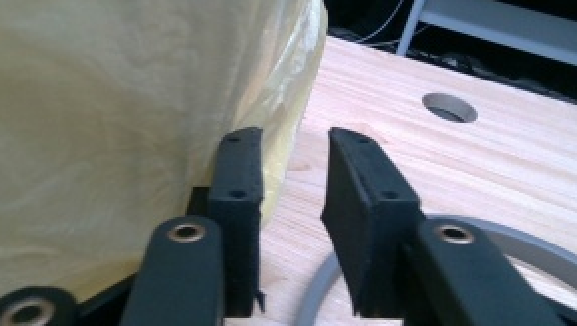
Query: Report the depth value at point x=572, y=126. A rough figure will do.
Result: It's 42 cm away.
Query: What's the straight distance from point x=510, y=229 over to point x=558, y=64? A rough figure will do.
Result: About 192 cm, straight-line.
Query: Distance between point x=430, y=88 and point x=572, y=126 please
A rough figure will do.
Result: 13 cm or so.
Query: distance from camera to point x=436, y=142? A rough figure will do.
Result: It's roughly 36 cm from the lens.
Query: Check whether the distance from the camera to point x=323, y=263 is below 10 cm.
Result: no
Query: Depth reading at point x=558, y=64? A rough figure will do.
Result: Close to 187 cm.
